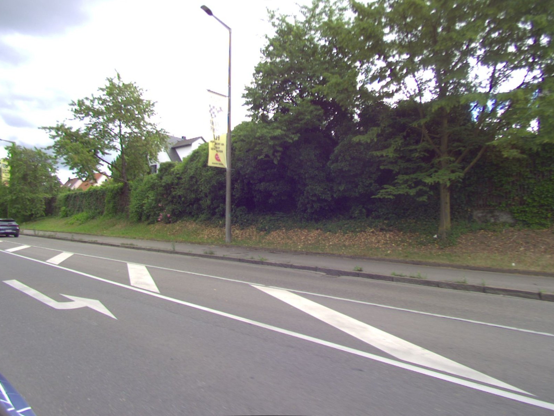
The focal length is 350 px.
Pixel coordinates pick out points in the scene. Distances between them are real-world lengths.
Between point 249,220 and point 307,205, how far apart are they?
4.11 meters

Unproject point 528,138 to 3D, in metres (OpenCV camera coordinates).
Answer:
(7.45, -1.99, 10.41)

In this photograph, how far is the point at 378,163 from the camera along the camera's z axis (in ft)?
46.0

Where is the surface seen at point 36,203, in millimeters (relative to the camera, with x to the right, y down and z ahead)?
(-29735, -502, 42064)

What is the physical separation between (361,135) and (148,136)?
2045 cm

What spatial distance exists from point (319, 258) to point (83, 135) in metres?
23.0

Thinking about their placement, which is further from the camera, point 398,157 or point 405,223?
point 405,223

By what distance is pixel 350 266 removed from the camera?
421 inches

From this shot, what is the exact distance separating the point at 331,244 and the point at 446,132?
605 centimetres

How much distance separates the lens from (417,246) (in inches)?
503

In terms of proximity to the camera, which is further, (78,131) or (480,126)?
(78,131)

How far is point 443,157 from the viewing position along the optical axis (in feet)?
41.8

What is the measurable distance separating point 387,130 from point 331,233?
490 centimetres

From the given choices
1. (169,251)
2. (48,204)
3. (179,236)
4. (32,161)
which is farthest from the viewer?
(48,204)

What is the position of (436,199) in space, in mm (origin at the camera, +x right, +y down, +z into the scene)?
(6496, -339, 14240)

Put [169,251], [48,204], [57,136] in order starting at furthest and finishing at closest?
[48,204], [57,136], [169,251]

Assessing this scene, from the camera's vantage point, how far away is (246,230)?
18.7 m

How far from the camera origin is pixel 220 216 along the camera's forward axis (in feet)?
66.5

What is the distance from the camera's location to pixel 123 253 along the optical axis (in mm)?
15260

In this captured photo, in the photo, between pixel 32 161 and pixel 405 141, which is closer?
pixel 405 141

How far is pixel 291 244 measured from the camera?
15.5 m

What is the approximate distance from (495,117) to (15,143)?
53618 mm

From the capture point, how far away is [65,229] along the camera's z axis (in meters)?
33.6
